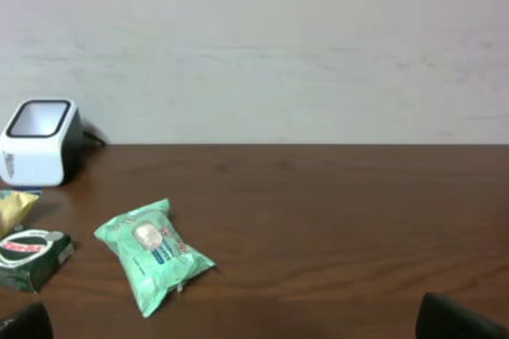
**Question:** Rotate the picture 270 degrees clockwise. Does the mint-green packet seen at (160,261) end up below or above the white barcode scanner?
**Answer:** above

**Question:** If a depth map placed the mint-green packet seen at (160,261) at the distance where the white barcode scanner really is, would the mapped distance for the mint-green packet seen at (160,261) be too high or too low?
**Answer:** too high

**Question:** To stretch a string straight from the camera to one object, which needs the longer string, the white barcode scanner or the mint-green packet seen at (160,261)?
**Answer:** the white barcode scanner

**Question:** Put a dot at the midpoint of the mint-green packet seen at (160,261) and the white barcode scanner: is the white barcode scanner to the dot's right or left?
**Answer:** left

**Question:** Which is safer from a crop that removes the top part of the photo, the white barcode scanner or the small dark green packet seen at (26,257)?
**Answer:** the small dark green packet

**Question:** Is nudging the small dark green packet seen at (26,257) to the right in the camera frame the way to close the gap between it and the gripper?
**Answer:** yes

